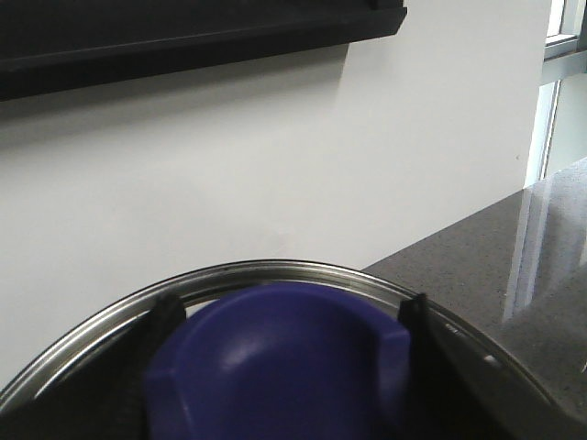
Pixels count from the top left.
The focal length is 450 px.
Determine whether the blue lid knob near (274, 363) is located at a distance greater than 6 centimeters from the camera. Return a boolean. true
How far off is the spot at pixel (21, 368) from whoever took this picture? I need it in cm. 38.9 centimeters
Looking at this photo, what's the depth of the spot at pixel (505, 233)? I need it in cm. 68.4 centimeters
